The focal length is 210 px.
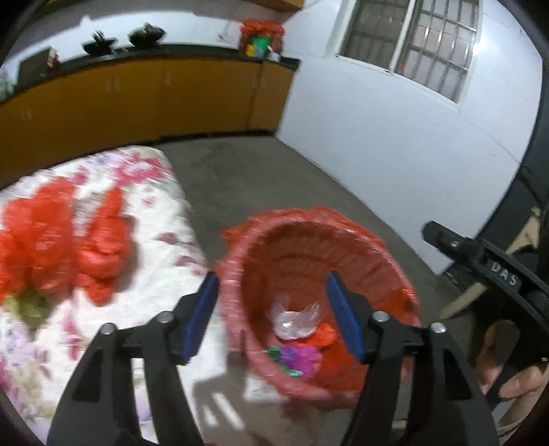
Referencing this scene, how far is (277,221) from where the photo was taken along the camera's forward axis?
0.308m

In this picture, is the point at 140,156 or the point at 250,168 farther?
the point at 250,168

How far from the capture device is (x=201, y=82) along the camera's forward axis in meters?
1.268

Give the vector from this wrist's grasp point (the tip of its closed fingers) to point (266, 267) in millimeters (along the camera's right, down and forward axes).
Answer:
(-11, 31, 189)

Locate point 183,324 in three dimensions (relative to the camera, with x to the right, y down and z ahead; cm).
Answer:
(-3.5, 3.9, 7.1)

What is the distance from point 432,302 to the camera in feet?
2.972

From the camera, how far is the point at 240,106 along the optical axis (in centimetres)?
161.4

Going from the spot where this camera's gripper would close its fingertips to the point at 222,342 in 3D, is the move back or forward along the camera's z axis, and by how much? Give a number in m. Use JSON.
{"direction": "forward", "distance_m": 0.033}

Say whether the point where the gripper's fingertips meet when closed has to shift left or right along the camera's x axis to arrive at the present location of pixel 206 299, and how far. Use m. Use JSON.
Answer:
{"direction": "left", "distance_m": 0.031}

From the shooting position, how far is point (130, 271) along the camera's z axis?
18.7cm

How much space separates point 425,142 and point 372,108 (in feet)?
1.503

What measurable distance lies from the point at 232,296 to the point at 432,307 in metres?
1.228

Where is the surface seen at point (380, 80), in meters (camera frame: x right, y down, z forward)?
(0.749, -1.002, 1.071)

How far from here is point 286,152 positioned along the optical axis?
6.031ft

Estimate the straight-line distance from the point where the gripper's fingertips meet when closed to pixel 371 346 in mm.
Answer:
79

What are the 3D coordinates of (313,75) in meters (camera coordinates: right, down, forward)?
(0.355, -1.300, 1.485)

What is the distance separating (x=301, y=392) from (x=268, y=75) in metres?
1.996

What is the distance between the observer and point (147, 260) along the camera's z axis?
7.99 inches

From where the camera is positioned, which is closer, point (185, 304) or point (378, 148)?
point (185, 304)

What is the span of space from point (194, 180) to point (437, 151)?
4.975 ft

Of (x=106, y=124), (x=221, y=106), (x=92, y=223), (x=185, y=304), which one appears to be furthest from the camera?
(x=221, y=106)

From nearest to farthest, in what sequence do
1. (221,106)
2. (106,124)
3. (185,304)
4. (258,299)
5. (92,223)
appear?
(185,304), (92,223), (258,299), (106,124), (221,106)

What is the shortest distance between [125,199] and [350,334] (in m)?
0.327

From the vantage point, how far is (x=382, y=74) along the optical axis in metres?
1.041

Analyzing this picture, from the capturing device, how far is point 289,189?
1.377 meters

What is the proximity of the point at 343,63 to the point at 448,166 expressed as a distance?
110.0 cm
